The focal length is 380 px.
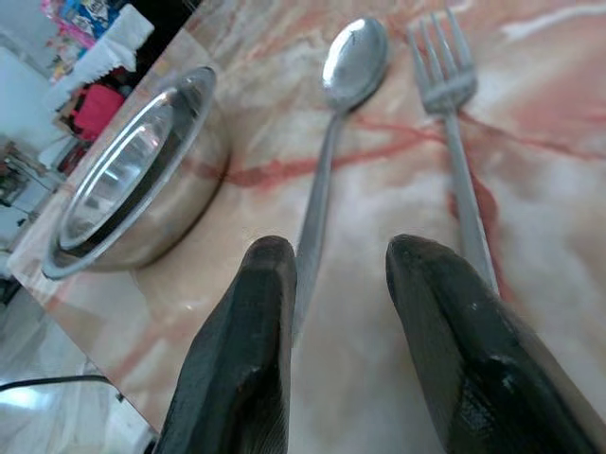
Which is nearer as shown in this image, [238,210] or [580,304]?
[580,304]

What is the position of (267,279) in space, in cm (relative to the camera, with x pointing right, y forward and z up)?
(-0.8, 8.1, -1.1)

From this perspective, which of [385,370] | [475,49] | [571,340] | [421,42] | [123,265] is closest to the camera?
[571,340]

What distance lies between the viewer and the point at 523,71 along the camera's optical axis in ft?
0.459

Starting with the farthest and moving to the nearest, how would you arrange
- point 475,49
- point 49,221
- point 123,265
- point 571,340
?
1. point 49,221
2. point 123,265
3. point 475,49
4. point 571,340

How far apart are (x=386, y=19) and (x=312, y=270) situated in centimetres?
17.3

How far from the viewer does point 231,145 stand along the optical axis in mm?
269

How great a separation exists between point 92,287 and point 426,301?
273 mm

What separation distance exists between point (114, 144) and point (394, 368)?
0.295 m

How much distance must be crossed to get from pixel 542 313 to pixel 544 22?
0.121 meters

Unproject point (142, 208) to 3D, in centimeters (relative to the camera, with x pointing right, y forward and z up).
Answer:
(-8.3, 19.6, 0.9)

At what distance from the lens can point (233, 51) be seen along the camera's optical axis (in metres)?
0.421

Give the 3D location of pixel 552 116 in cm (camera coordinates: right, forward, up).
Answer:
(7.9, 12.1, 3.5)

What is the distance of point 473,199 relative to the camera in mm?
120

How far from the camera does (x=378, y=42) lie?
0.196m

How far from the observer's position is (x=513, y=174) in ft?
0.387

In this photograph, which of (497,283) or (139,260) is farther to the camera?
(139,260)

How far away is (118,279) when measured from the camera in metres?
0.258

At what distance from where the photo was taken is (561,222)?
3.97 inches

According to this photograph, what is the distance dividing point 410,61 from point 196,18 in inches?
26.04

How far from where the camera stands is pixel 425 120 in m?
0.159

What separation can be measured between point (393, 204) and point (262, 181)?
0.302 feet
